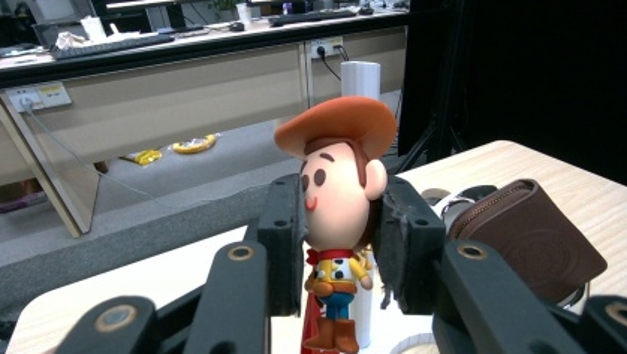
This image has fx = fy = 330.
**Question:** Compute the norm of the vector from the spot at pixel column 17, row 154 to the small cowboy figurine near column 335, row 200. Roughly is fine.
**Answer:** Straight line: 1.5 metres.

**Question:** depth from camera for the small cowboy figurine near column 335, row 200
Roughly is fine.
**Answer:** Approximately 0.1 metres.

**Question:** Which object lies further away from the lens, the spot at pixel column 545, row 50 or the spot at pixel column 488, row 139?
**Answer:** I'd go with the spot at pixel column 488, row 139.

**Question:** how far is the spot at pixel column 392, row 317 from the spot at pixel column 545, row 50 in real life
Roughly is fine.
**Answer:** 1.1 metres or so.

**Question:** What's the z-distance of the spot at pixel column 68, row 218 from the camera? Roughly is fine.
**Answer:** Maybe 1.3 metres.

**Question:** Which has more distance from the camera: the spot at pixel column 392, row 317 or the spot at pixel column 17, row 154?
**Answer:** The spot at pixel column 17, row 154 is farther.

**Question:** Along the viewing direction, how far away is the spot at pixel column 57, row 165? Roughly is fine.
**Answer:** 1.3 metres.

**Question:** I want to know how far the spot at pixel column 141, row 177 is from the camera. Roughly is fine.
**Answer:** 1.8 metres.

